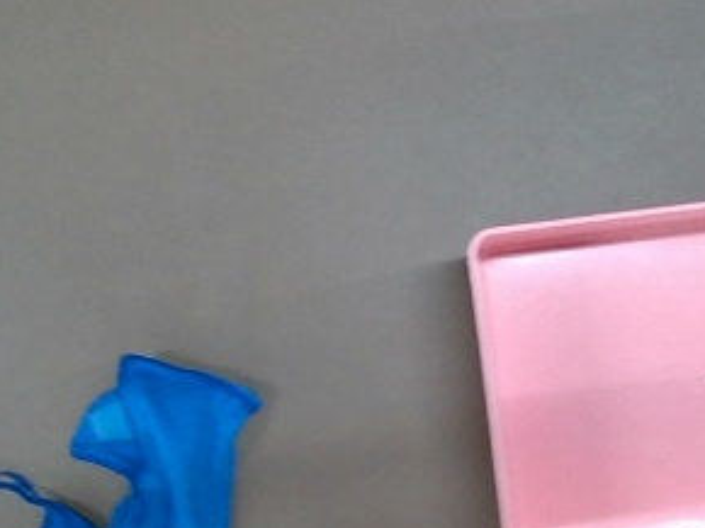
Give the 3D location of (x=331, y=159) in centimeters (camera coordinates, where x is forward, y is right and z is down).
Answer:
(66.1, -1.3, -7.0)

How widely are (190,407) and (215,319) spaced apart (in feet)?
0.211

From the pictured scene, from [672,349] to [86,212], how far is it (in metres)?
0.415

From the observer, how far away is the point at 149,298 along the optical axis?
674 millimetres

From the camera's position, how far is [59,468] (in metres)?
0.681

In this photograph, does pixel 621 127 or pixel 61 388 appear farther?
pixel 61 388

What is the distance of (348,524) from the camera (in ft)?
2.155

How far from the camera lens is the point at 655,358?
2.076ft

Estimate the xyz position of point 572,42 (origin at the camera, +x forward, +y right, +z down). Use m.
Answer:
(0.643, 0.148, -0.147)

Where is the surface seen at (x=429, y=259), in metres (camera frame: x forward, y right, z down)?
(0.652, 0.053, -0.003)

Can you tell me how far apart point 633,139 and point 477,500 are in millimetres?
270

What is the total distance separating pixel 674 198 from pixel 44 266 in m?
0.437

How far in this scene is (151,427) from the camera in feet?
2.099

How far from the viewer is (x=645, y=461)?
2.075 ft

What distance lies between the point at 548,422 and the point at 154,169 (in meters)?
0.322

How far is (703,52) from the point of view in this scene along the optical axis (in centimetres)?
63.4

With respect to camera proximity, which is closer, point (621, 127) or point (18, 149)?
point (621, 127)

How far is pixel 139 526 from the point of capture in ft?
2.132

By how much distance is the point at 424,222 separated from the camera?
2.141 feet

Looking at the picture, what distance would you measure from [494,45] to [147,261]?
0.280 m
